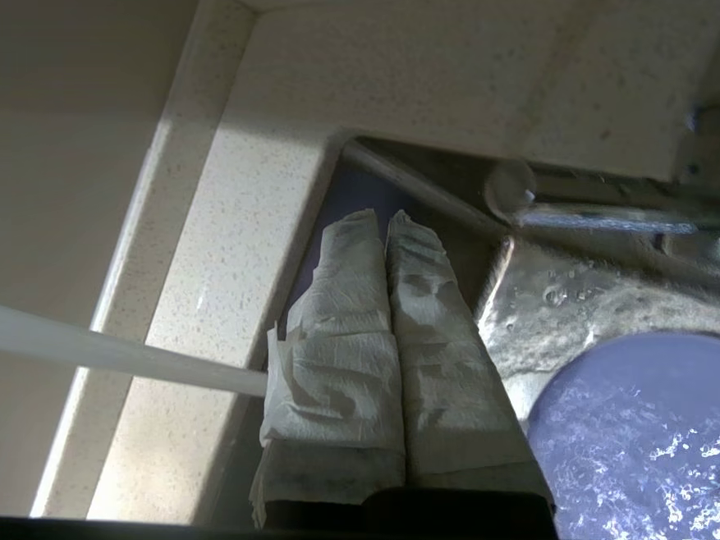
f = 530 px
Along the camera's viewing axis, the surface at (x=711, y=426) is 339mm out.
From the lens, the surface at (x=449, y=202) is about 424mm away.
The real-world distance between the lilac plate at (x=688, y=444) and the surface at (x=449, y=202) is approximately 228mm.
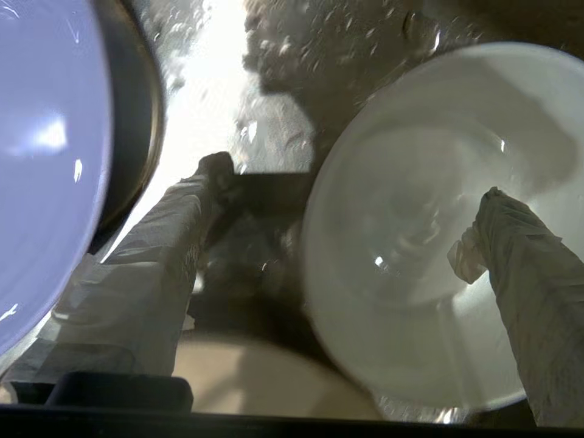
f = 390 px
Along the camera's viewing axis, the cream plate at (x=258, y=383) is 153mm out.
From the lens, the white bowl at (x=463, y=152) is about 153mm away.
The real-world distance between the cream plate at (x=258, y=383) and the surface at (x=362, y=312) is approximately 49mm.
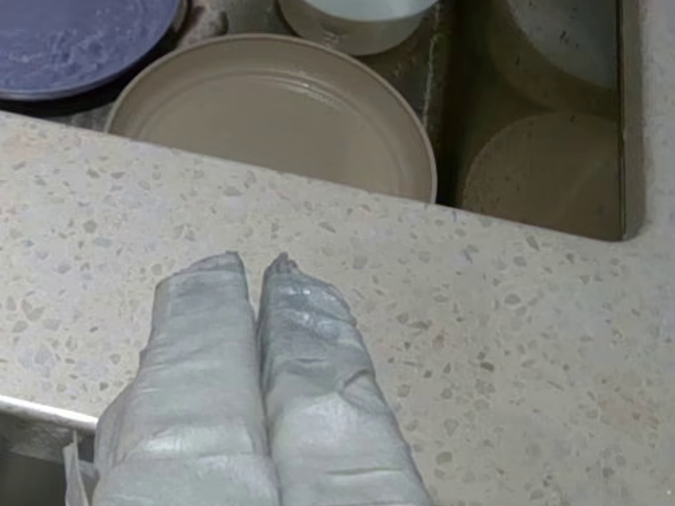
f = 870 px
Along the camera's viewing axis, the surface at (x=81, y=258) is 245mm out.
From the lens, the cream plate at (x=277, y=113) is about 560mm away.
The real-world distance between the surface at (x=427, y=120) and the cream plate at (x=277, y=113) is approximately 100mm.
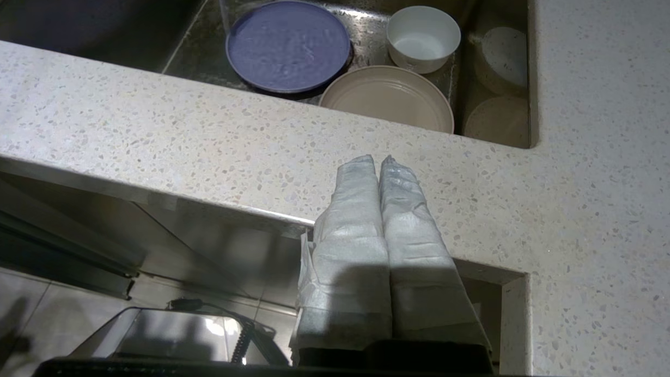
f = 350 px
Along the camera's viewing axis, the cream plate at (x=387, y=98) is 543mm out.
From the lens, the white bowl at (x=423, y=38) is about 598mm away.
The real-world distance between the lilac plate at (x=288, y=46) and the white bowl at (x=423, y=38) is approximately 230mm.
